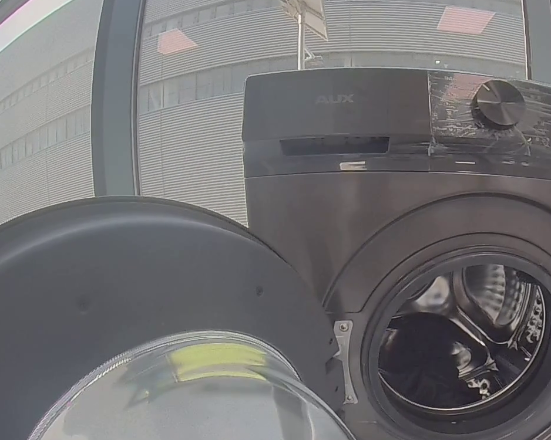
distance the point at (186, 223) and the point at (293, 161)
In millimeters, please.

approximately 176 millimeters

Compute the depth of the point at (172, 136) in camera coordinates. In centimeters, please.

approximately 115 centimeters

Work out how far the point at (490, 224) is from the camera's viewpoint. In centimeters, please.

approximately 30 centimeters

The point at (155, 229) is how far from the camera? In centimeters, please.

approximately 19 centimeters

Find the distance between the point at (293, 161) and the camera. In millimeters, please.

approximately 352 millimeters

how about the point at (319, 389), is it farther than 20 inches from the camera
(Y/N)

N

